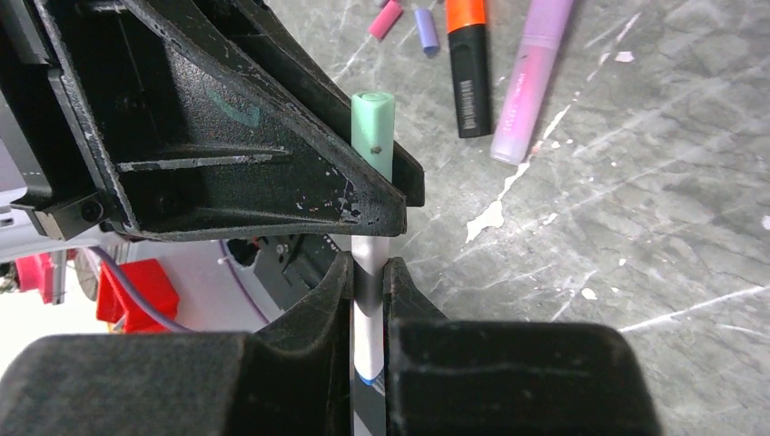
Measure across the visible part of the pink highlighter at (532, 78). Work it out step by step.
Real size ≈ 2.2 cm
Edge pixels: (512, 73), (547, 83)
Apparent size = √((547 − 512)² + (83 − 73)²) = 36 px
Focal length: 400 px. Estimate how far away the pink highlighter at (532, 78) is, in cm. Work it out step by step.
Depth = focal length × real size / apparent size = 400 × 2.2 / 36 = 24.4 cm
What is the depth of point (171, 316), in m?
0.642
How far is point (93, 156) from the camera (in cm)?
10.7
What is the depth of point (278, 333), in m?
0.076
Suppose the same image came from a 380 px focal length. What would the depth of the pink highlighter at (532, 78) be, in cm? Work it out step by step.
Depth = focal length × real size / apparent size = 380 × 2.2 / 36 = 23.2 cm
